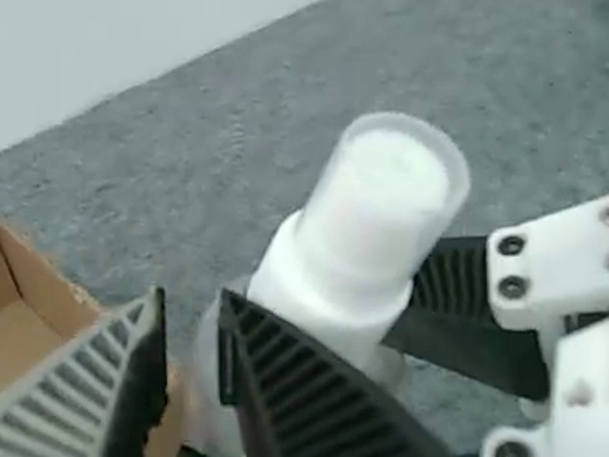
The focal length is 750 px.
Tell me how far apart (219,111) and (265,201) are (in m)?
0.114

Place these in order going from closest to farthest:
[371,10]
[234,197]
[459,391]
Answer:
1. [459,391]
2. [234,197]
3. [371,10]

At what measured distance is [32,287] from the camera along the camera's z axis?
0.354m

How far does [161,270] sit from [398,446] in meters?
0.291

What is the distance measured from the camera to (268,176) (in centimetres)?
42.6

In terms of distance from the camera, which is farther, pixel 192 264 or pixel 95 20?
pixel 95 20

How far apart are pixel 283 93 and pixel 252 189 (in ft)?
0.377

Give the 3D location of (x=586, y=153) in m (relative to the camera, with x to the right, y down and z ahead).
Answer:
(0.157, -0.043, 0.431)

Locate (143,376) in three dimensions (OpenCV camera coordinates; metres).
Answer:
(-0.023, 0.022, 0.109)

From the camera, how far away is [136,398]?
0.103m

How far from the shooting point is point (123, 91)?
1.819ft

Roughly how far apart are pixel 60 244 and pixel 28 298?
43mm

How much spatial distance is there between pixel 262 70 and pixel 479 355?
1.336 feet

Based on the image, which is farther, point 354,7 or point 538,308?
point 354,7

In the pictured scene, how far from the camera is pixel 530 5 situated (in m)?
0.578

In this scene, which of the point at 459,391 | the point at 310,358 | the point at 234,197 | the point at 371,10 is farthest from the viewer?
the point at 371,10

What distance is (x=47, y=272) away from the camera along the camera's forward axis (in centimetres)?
33.7

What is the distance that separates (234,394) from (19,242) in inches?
10.03

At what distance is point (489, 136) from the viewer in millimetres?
449

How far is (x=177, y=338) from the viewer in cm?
33.6

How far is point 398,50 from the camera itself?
1.782 ft

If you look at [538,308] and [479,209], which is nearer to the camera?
[538,308]

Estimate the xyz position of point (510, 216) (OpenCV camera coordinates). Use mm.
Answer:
(105, -7, 393)
